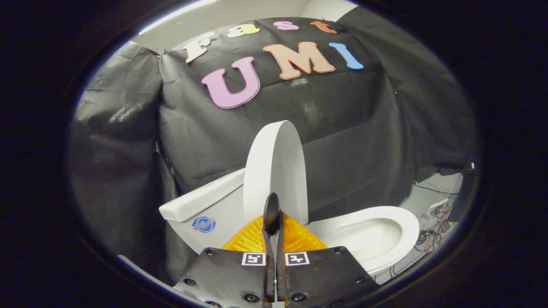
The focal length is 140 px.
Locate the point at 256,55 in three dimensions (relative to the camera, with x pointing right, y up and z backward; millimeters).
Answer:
(-112, 671, -565)

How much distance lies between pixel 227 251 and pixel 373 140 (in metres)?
0.856

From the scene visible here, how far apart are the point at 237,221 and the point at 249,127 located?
19.01 inches

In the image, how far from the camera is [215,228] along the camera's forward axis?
0.255 m

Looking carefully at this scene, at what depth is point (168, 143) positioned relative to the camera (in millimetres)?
593

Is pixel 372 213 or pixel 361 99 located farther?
pixel 361 99

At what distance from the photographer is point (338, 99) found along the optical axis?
62.9 cm

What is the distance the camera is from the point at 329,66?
22.99 inches

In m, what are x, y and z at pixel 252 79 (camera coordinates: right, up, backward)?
(-0.124, 0.471, -0.598)

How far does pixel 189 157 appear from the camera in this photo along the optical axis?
24.62 inches

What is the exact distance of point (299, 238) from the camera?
90 millimetres

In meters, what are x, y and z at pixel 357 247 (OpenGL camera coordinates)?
(0.206, -0.256, -0.244)

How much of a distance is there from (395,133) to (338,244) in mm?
844

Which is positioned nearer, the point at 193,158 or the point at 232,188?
the point at 232,188

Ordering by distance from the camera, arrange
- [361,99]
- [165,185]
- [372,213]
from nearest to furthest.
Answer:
1. [372,213]
2. [165,185]
3. [361,99]

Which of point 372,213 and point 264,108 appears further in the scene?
point 264,108

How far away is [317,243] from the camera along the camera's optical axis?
81 millimetres

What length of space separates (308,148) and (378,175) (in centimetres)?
48.9

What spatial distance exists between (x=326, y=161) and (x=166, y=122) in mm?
906

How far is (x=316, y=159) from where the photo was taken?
67.0 cm

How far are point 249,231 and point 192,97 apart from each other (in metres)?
0.808

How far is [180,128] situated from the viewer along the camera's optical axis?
0.605 m

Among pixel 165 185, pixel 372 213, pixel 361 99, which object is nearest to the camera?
pixel 372 213
